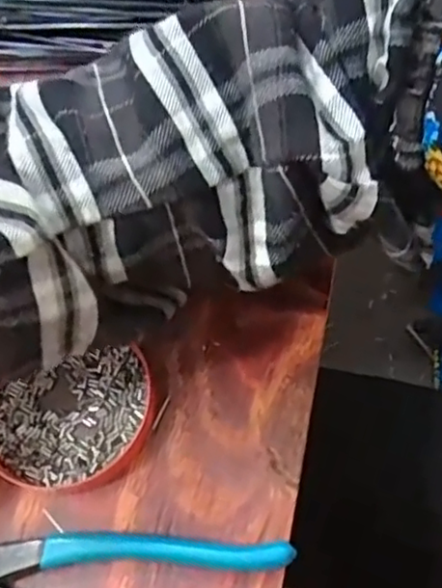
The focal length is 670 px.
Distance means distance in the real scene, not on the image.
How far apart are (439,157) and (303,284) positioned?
13.4 centimetres

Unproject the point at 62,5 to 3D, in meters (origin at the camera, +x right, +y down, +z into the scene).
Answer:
(-0.101, -0.185, 0.419)

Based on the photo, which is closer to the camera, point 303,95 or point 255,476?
point 303,95

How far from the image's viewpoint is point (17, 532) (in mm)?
299

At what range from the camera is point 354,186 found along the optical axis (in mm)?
205

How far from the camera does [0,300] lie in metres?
0.211

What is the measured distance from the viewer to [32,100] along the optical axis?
8.92 inches

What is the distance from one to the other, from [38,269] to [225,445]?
0.135 metres

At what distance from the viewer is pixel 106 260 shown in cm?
23.9

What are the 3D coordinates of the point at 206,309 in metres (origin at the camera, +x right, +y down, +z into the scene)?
(-0.007, 0.007, 0.332)

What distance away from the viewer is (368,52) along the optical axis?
212 millimetres

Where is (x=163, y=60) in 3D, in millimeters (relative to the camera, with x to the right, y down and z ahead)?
(-19, -78, 219)

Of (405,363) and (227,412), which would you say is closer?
(227,412)

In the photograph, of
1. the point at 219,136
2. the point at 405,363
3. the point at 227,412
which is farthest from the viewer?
the point at 405,363

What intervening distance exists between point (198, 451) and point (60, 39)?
0.275 meters

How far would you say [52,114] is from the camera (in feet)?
0.729

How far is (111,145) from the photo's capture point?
21.9 cm

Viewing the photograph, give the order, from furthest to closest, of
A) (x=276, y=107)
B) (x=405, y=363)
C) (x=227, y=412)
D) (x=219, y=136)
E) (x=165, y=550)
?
(x=405, y=363)
(x=227, y=412)
(x=165, y=550)
(x=219, y=136)
(x=276, y=107)

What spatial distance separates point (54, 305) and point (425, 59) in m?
0.145

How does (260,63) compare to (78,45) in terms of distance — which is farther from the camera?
(78,45)

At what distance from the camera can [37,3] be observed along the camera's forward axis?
42.2 centimetres

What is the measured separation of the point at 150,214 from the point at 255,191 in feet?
0.128

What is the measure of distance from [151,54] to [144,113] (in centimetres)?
2.0
